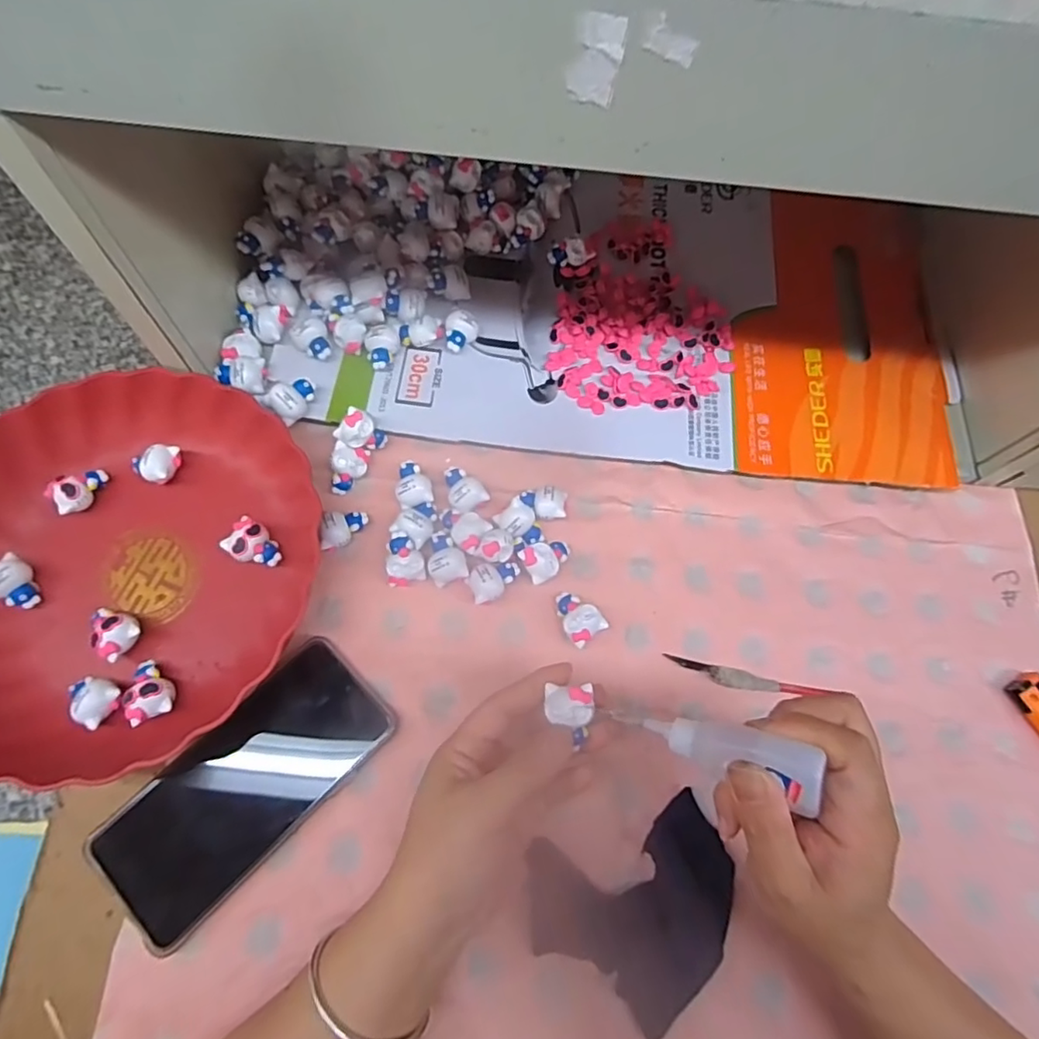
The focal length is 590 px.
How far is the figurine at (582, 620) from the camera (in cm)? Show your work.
Endpoints: (558, 594), (592, 639)
Physical size ≈ 3.6 cm
Apparent size = √((592 − 558)² + (639 − 594)²) = 56 px
Distance from the camera = focal length × physical size / apparent size = 590 × 3.6 / 56 = 37.9 cm
